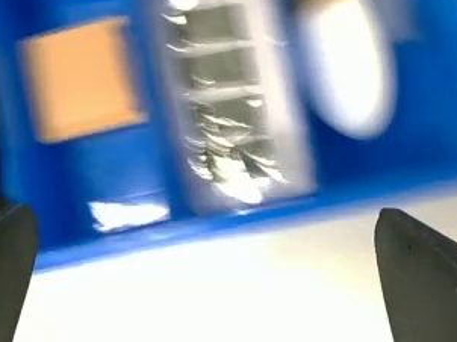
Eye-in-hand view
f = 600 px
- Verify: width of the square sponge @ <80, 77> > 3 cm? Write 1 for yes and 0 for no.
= 1
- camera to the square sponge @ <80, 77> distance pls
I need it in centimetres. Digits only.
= 36.0
